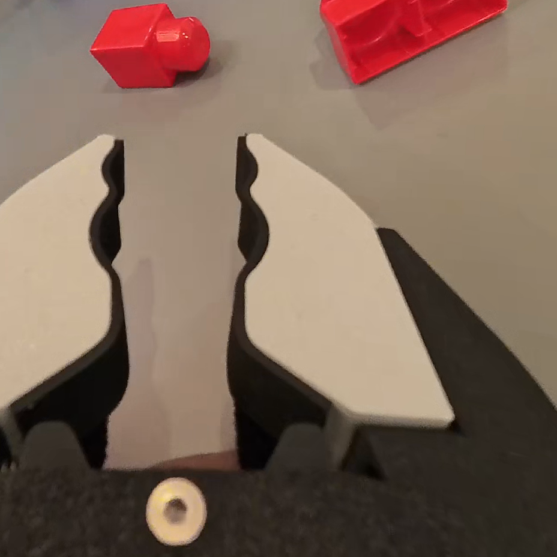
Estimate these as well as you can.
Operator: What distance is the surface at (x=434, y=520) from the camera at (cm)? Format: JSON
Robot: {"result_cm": 5.9}
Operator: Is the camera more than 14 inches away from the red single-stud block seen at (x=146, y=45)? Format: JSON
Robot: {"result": false}
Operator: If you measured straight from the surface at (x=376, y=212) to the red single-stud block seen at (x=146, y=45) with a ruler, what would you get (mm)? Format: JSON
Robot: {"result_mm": 136}
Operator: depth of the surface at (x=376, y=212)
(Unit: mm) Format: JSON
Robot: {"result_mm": 184}
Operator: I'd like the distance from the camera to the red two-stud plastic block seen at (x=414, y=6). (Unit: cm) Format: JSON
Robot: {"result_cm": 18.1}
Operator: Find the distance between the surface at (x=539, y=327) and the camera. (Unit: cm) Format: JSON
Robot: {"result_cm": 15.9}
